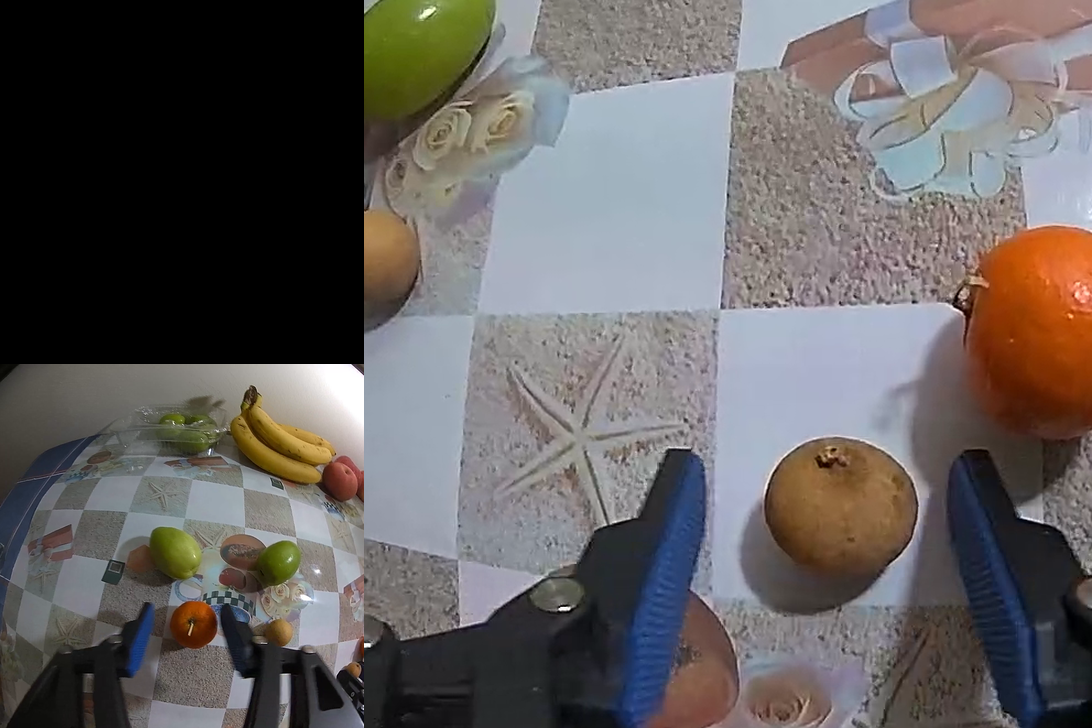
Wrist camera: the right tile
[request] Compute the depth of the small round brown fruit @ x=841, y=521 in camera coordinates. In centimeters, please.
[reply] About 10.7 centimeters
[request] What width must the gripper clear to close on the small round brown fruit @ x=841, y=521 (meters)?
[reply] About 0.025 meters
